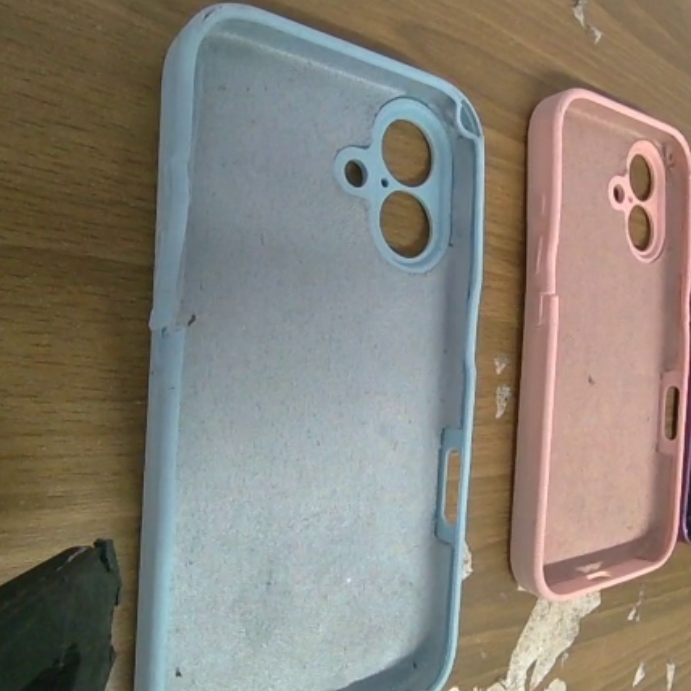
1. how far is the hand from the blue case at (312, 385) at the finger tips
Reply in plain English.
5.5 cm.
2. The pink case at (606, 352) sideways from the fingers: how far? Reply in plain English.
Approximately 6.5 cm right.
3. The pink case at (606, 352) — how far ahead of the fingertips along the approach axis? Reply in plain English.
About 11.5 cm along the axis.
